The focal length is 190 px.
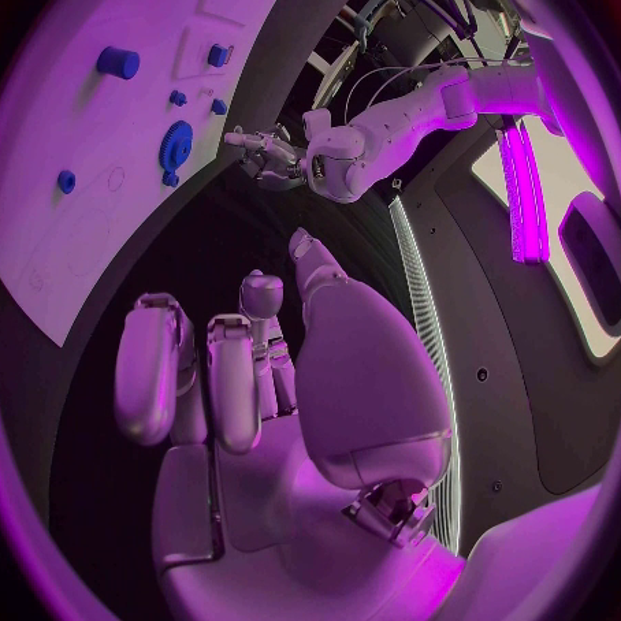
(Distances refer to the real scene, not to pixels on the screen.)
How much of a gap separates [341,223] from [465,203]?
1.46 m

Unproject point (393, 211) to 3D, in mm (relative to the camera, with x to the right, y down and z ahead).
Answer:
(1300, -1240, 2564)

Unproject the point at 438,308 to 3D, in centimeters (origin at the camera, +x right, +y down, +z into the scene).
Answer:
(120.5, -1.1, 149.9)

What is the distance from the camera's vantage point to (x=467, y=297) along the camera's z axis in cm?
126.3

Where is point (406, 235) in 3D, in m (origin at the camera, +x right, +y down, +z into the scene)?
(1.270, -0.781, 2.161)

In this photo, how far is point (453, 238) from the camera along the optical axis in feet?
4.99

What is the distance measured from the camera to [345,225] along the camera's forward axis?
1.50 metres

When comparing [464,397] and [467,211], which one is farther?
[467,211]

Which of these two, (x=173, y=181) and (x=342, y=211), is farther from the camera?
(x=342, y=211)

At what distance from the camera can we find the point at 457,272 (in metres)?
1.40

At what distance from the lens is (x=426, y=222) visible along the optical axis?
192.0 centimetres

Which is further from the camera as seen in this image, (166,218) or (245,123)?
(245,123)

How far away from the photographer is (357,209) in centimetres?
180.4

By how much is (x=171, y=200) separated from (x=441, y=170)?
291.1 centimetres

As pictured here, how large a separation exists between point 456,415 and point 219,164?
1.76 meters

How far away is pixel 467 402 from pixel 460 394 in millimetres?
77

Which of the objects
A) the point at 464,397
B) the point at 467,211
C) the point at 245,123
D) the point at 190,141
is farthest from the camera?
the point at 467,211

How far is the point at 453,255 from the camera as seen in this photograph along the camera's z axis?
58.33 inches

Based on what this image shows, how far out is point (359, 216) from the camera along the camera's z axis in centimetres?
176.0

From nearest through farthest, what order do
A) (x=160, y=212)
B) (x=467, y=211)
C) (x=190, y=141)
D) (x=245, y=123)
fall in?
(x=190, y=141), (x=160, y=212), (x=245, y=123), (x=467, y=211)

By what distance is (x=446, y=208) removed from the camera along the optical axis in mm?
1674

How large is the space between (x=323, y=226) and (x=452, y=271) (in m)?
1.30

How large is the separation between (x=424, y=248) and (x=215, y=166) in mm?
2160
